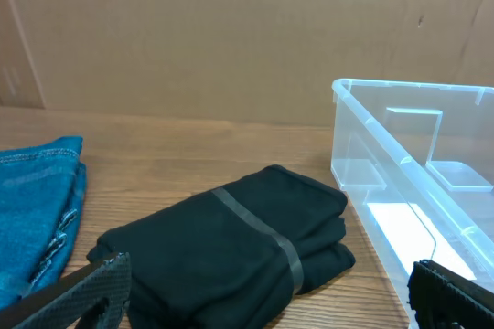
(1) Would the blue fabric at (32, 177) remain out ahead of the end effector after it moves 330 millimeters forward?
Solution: no
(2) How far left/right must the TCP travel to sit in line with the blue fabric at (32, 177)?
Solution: 266 millimeters left
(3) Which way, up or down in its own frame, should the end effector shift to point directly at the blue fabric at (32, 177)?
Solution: down
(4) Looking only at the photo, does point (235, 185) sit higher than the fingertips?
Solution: yes
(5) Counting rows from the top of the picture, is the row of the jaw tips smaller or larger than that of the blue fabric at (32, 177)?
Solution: larger
